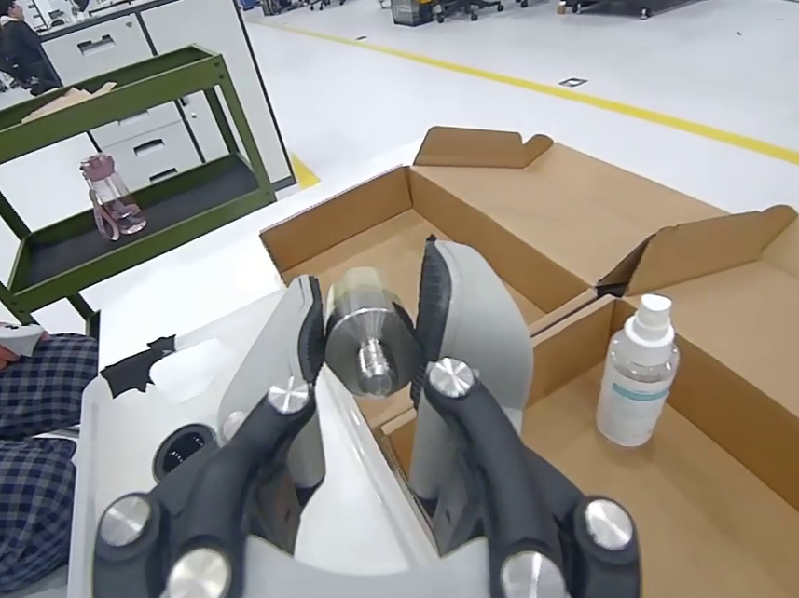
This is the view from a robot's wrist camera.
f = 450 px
From the camera's view, to catch the green cart before it topples sideways into the bottle near (x=636, y=377), put the support on its right or left side?
right

Suppose the green cart is rotated so it points at the bottle near (x=636, y=377). Does it then point left or right in the camera's view?
right

If this were one lens of a stereo pair, which would show the larger disparity between left and right images: the bottle near (x=636, y=377) or the green cart?
the bottle

Would the bottle near (x=636, y=377) lead if the bottle near (x=636, y=377) and the green cart got reeled in toward the camera together?
yes

